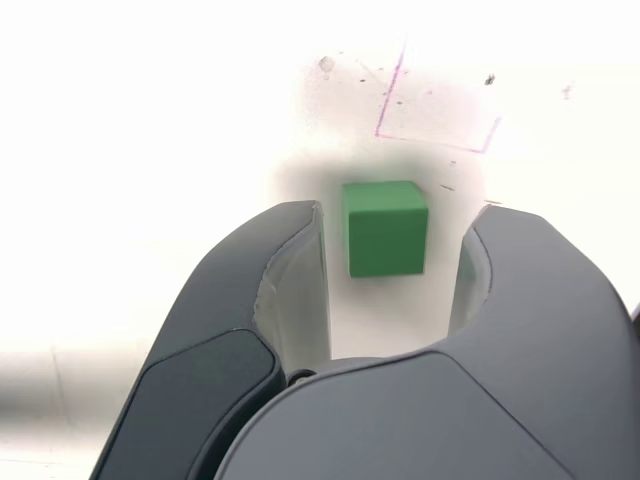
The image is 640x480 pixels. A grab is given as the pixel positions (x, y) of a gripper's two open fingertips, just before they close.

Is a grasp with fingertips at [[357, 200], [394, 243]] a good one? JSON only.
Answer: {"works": false, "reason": "too_narrow"}

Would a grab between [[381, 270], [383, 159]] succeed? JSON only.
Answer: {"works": true}

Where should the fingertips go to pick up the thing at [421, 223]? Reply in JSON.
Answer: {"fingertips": [[323, 221], [432, 216]]}

